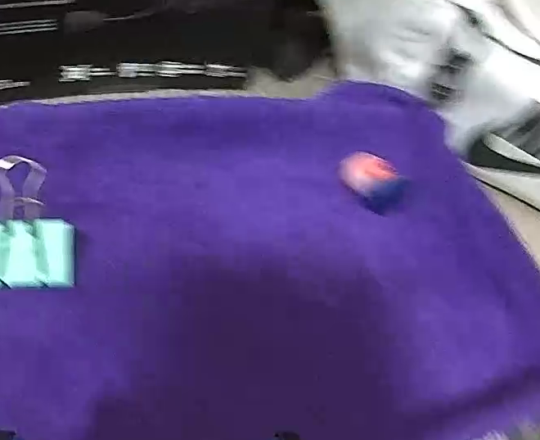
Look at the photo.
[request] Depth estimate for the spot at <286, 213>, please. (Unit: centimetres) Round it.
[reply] Roughly 27 centimetres from the viewpoint.
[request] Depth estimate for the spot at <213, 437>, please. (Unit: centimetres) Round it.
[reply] Roughly 17 centimetres from the viewpoint.
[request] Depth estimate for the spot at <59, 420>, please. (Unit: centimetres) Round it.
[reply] Roughly 16 centimetres from the viewpoint.
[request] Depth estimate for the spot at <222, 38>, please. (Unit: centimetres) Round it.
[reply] Roughly 33 centimetres from the viewpoint.
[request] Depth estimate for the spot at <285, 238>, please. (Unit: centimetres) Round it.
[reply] Roughly 26 centimetres from the viewpoint.
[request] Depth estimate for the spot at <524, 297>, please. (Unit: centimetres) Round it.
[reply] Roughly 27 centimetres from the viewpoint.
